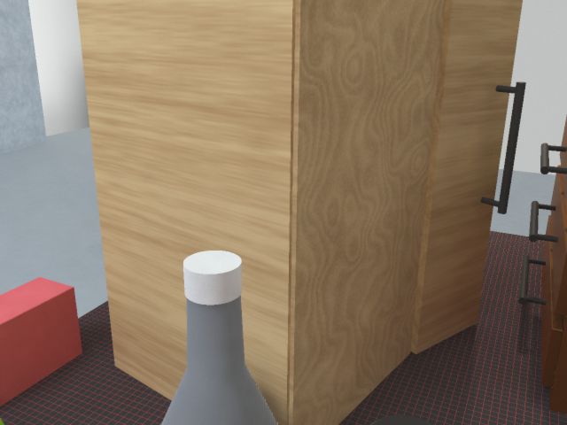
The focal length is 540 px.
- is point (7, 367) more distant from the lens than point (359, 169)
[1] Yes [2] No
- 1
- Does the camera see point (244, 193) at a greater distance than point (168, 392)?
[1] Yes [2] No
- 2
- Could you check if point (555, 214) is closer to the camera than 200 cm?
[1] Yes [2] No
- 1
- Depth check: which is nearer the camera, point (322, 235) or point (98, 347)?
[1] point (322, 235) [2] point (98, 347)
- 1
- Distance between point (555, 214) and point (98, 347) please
[1] 39.3 cm [2] 124.2 cm [3] 69.9 cm
- 3
- Calculate the distance from point (168, 392) to point (244, 193).
[1] 15.0 cm [2] 29.5 cm
- 2
